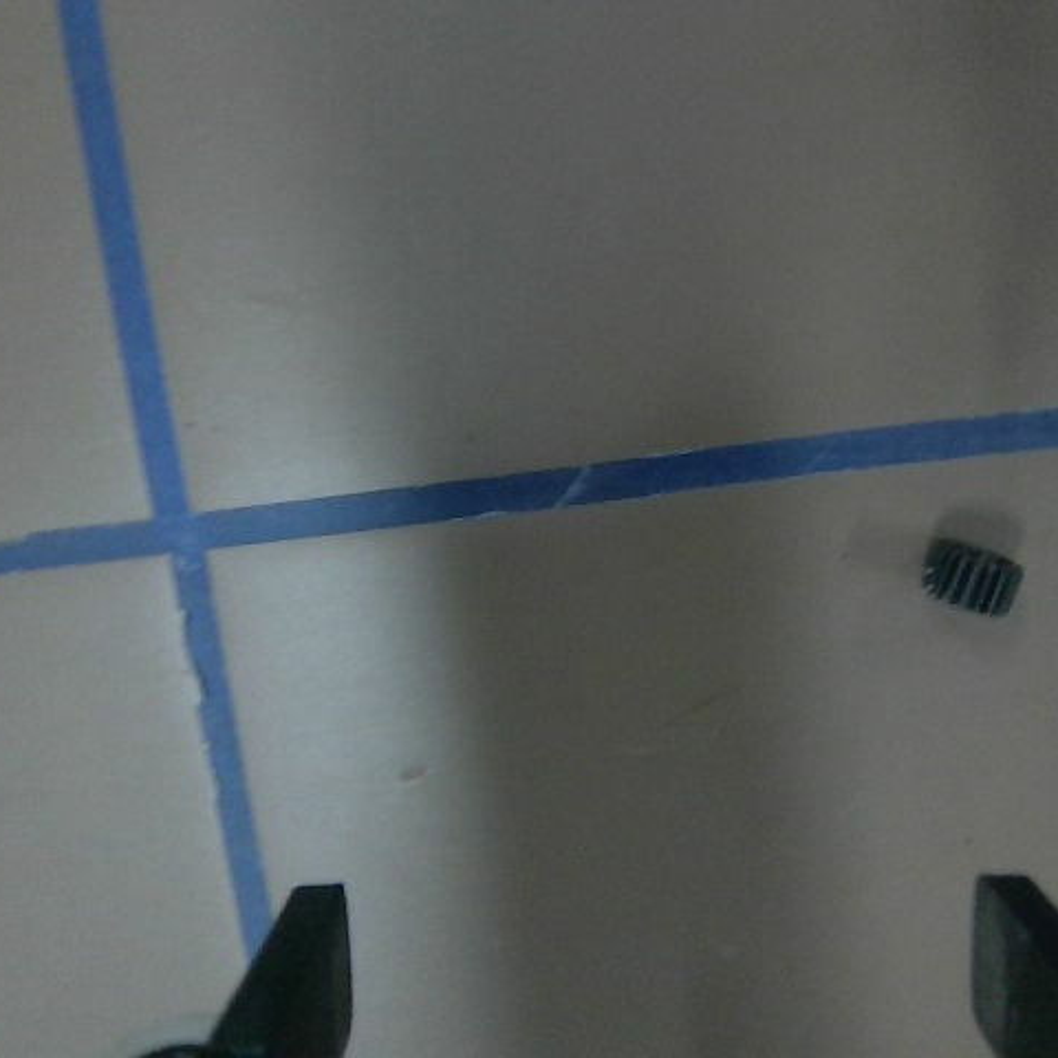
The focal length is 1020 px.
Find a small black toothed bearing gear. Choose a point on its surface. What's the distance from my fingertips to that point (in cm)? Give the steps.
Where the fingertips would meet: pixel (654, 899), depth: about 16.0 cm
Small black toothed bearing gear: pixel (970, 576), depth: about 25.4 cm
Ahead = object depth - fingertip depth = 25.4 - 16.0 = 9.4 cm
Right of the fingertips: about 8.6 cm
Down from the fingertips: about -4.7 cm
Total distance = sqrt(ahead^2 + right^2 + down^2) = sqrt(9.4^2 + 8.6^2 + (-4.7)^2) = 13.6 cm
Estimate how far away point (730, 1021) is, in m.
0.29
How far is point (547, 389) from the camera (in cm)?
25.3
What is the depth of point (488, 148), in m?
0.24
